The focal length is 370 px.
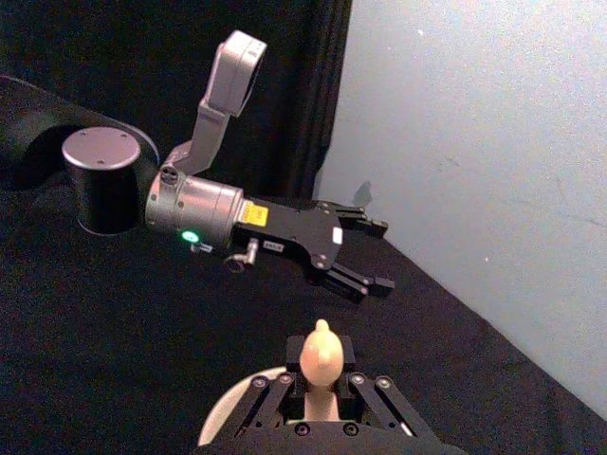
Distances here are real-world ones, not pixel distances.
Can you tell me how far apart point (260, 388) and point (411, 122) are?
627mm

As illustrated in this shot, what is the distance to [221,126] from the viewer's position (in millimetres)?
262

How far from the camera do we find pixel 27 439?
0.250m

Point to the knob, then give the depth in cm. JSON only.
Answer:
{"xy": [321, 355], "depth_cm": 13.3}

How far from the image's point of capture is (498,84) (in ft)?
1.658

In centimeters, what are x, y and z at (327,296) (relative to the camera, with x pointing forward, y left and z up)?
(49.4, -3.5, -9.1)

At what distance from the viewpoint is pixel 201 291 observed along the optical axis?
446 millimetres

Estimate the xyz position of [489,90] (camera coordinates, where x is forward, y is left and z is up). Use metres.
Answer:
(0.518, -0.263, 0.192)

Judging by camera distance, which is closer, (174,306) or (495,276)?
(174,306)

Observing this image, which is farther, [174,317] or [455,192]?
[455,192]

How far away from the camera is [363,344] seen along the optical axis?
0.416 meters

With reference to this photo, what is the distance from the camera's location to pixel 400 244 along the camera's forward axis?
2.252 ft

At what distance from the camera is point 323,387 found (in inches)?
5.46

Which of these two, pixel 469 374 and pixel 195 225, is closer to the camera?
pixel 195 225

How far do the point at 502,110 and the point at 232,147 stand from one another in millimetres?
618

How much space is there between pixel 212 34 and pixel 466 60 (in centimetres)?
53.8

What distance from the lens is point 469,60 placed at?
54.9 centimetres

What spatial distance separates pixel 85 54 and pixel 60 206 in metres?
0.375
